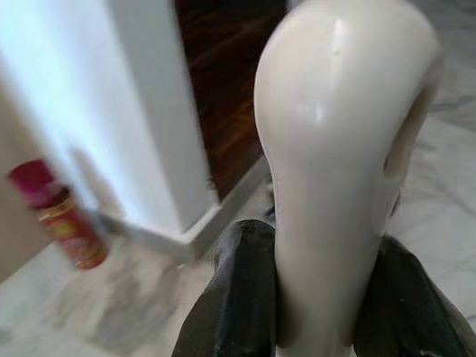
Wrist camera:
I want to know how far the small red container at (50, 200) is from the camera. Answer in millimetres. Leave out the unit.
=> 859
